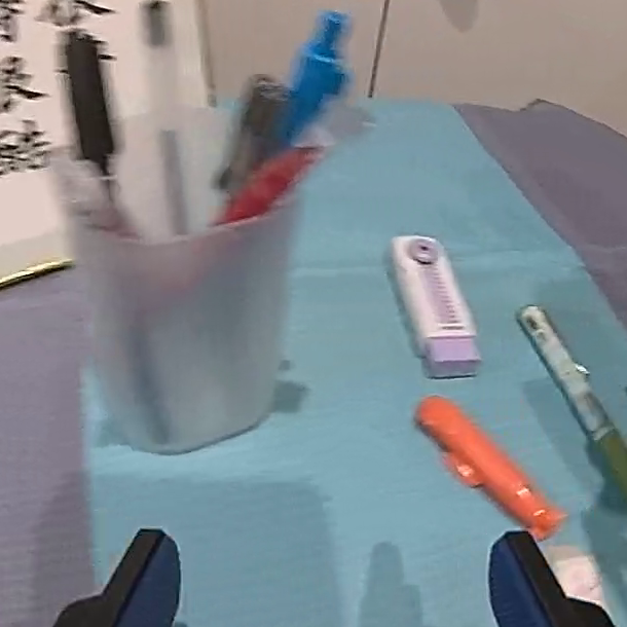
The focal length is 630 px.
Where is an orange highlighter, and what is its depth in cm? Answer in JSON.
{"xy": [489, 471], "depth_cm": 21.9}
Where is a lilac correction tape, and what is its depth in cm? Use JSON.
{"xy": [435, 301], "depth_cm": 26.6}
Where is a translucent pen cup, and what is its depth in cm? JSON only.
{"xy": [191, 320], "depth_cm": 17.2}
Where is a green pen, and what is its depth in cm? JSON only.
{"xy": [597, 422], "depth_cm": 24.7}
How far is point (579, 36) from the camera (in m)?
0.585
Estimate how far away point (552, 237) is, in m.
0.338
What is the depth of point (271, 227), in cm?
16.2
